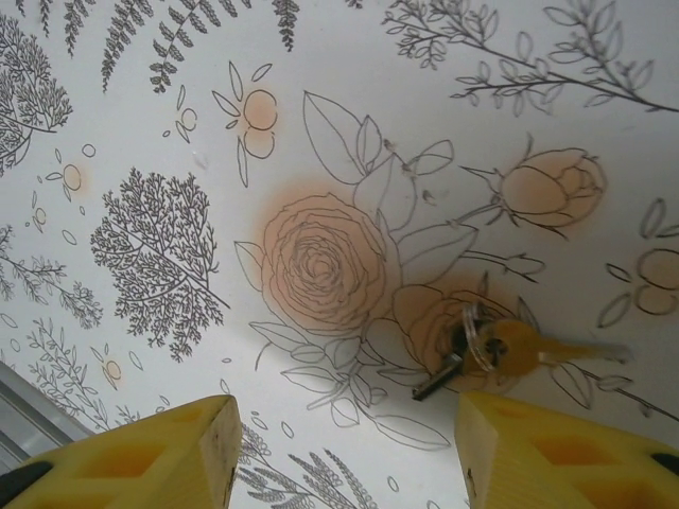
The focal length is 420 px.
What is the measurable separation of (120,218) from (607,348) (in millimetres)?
143

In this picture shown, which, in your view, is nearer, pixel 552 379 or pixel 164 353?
pixel 552 379

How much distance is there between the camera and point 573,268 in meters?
0.086

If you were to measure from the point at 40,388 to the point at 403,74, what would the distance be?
195 mm

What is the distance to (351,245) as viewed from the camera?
105mm

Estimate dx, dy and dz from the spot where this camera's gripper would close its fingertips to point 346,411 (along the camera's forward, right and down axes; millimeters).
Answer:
(23, 0, 9)

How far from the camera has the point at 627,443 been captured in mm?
66

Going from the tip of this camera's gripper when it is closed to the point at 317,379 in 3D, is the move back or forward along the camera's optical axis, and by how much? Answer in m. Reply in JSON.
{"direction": "forward", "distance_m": 0.025}

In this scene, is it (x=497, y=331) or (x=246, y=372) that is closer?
(x=497, y=331)

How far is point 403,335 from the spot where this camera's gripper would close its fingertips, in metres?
0.024

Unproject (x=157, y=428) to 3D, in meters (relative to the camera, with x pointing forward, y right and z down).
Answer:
(0.074, -0.034, 0.032)

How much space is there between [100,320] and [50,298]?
0.094 ft

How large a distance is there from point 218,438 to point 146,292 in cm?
7.6

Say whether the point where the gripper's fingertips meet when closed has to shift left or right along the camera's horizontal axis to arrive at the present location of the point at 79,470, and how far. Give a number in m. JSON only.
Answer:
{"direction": "left", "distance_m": 0.042}

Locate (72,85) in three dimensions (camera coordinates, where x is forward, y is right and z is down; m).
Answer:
(0.134, -0.089, -0.055)

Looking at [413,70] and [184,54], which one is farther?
[184,54]

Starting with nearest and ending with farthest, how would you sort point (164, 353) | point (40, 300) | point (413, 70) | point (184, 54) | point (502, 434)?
point (502, 434), point (413, 70), point (184, 54), point (164, 353), point (40, 300)

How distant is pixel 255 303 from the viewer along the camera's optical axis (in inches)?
4.79

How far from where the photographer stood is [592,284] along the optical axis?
8.5 cm

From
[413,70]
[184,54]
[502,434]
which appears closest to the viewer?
[502,434]

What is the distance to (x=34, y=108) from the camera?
5.69 inches

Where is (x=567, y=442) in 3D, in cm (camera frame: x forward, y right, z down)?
(7.2, 3.9, 3.3)

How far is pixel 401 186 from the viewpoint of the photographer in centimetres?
9.7

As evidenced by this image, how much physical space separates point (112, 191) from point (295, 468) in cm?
10.7

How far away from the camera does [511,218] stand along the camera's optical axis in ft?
0.291

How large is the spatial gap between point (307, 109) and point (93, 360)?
130 mm

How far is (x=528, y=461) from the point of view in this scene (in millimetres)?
62
